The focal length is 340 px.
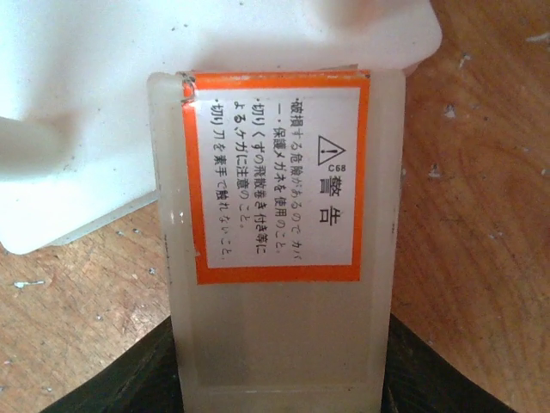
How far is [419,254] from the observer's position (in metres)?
0.098

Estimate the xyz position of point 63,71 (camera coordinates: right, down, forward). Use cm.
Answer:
(-5.2, -3.3, 8.0)

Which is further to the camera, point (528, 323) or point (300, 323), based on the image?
point (528, 323)

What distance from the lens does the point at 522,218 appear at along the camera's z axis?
3.80 inches

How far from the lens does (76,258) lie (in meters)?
0.099

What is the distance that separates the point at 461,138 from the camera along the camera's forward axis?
95mm

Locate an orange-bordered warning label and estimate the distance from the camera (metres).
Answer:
[275,177], 0.061 metres

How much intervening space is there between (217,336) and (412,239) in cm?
6.2

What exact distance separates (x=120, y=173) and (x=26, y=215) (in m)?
0.026

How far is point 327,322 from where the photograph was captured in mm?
67

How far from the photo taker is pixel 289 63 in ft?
0.259

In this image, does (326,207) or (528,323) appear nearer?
(326,207)

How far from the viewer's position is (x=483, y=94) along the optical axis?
0.094m

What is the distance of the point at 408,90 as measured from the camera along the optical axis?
0.094m

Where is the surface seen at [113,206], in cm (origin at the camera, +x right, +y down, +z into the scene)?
(-4.1, -0.1, 8.2)

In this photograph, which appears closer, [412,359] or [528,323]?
[412,359]
